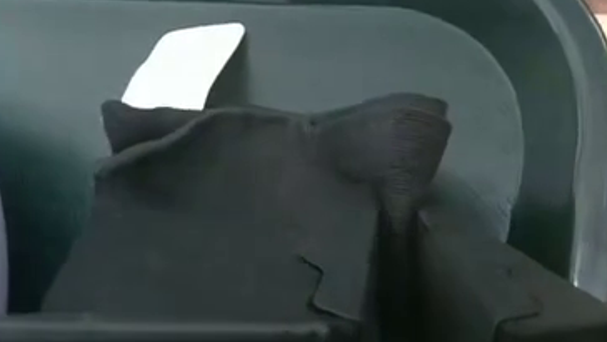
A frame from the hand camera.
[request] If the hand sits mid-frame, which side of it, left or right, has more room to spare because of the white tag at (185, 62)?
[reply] right
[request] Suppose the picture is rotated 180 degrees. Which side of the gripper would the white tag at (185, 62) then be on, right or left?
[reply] right
